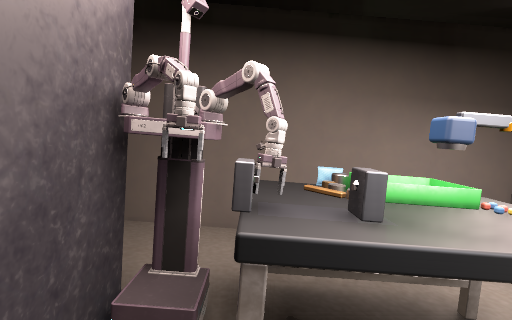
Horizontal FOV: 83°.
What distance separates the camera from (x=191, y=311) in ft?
4.331

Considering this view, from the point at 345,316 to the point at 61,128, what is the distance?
180.1 cm

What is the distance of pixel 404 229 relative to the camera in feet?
3.174

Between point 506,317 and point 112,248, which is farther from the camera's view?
point 506,317

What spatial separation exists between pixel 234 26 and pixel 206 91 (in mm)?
2096

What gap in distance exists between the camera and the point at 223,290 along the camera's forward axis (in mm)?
1963

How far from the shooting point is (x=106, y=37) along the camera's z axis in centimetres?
127.3

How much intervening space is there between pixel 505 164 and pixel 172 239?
3678 millimetres

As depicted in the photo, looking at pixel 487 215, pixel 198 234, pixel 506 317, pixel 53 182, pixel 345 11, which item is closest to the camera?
pixel 53 182

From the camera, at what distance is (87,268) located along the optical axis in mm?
1267

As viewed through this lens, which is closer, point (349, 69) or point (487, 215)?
point (487, 215)

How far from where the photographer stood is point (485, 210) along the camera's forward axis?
4.663 ft

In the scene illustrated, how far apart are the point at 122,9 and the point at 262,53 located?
1.945 metres

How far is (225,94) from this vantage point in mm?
1314

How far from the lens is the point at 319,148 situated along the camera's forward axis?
323.3 cm

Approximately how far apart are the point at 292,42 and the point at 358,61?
2.462 feet

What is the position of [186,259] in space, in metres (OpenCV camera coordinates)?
(-0.390, 0.558, 1.625)

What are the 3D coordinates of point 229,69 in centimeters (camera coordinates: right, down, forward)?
(-28.9, -98.9, 316.4)

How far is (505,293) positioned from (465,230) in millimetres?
1887

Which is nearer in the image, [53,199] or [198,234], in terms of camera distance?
[53,199]

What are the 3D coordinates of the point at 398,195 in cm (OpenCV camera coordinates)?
(69.4, 17.3, 141.1)

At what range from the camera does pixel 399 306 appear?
6.358ft

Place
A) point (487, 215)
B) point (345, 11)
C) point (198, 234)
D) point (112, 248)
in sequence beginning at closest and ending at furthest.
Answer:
point (487, 215), point (112, 248), point (198, 234), point (345, 11)
